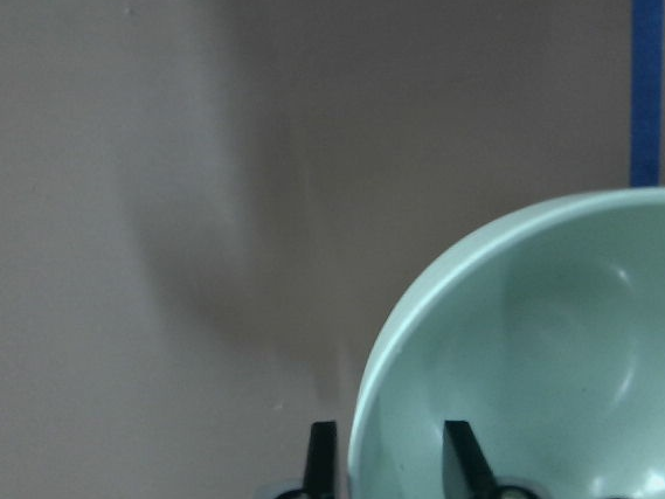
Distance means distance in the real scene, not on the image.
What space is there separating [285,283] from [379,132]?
0.182 feet

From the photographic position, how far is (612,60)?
0.163 metres

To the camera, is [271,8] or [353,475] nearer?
[353,475]

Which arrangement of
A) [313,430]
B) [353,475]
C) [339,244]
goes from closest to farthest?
1. [353,475]
2. [313,430]
3. [339,244]

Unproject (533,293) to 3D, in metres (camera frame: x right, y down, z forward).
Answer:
(0.064, 0.014, 0.171)

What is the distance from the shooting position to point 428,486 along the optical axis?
0.170 meters

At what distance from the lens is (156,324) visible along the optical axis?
0.175 meters

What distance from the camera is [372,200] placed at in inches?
6.65

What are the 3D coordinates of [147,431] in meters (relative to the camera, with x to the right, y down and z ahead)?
(-0.063, 0.062, 0.186)

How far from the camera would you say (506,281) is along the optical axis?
0.552 ft

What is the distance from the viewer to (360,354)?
18.3 centimetres

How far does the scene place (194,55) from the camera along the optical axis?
0.153 meters

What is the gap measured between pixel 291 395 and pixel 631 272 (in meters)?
0.116

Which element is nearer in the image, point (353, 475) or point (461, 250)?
point (353, 475)

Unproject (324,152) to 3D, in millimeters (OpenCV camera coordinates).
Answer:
(-2, -29, 164)

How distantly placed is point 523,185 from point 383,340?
0.227ft

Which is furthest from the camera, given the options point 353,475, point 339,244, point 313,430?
point 339,244

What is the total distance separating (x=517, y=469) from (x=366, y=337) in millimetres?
70

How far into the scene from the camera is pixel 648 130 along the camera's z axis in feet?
0.555

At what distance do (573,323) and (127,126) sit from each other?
0.150m

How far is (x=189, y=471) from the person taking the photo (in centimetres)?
19.1

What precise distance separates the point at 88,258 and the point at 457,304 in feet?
0.376
